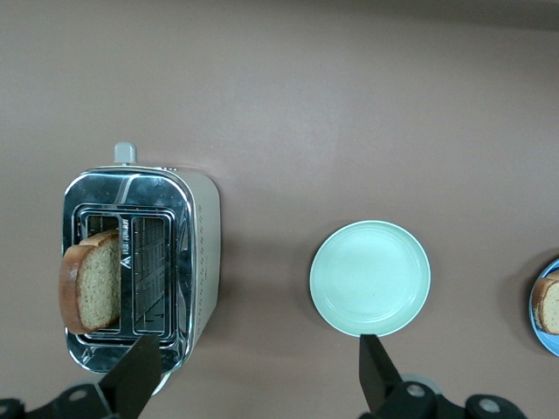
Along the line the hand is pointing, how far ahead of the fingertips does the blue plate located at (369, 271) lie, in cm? Approximately 39.9 centimeters.
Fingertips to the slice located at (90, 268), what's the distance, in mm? Approximately 274 millimeters.
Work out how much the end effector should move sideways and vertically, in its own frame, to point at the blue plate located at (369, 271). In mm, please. Right 157 millimeters, then down 70 millimeters.
